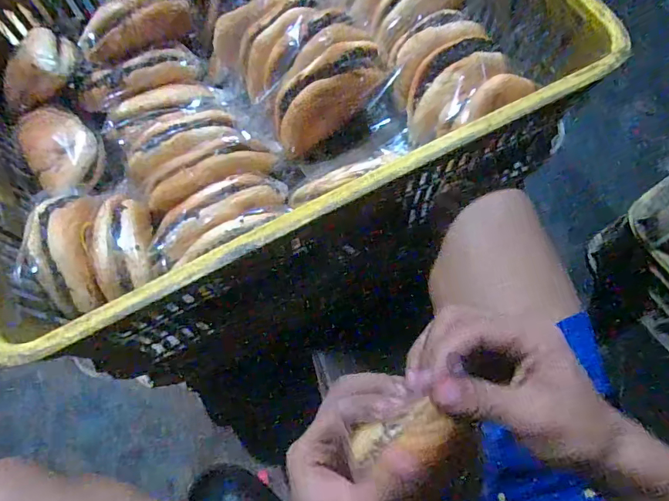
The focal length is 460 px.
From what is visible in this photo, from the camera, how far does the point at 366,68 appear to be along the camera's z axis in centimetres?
51.1

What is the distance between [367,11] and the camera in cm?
56.2

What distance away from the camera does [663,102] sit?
0.746 meters

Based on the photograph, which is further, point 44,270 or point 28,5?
point 28,5

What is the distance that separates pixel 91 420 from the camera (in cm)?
73.8

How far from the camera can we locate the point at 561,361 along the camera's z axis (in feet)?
0.749

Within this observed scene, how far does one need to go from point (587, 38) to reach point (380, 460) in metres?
0.442

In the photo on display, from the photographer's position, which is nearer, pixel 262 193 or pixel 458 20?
pixel 262 193

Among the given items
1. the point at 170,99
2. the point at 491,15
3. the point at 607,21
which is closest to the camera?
the point at 607,21

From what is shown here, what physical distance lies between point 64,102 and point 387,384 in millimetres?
471

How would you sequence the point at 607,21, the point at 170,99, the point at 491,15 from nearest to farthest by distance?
the point at 607,21, the point at 170,99, the point at 491,15

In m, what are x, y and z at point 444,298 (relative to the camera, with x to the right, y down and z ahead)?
(0.107, 0.047, 0.444)

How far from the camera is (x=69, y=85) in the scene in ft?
1.647

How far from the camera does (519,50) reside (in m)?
0.545

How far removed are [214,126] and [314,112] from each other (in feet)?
0.365

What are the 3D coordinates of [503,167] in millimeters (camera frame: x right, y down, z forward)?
(188, -92, 507)

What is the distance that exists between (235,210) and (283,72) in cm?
18.4

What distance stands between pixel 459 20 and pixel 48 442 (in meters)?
0.846

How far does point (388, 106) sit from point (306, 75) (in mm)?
106

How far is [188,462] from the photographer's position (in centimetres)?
73.7

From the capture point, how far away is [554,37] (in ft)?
1.593

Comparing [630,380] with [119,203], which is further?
[630,380]

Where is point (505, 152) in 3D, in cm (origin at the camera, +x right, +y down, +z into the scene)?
(18.4, -10.6, 49.2)
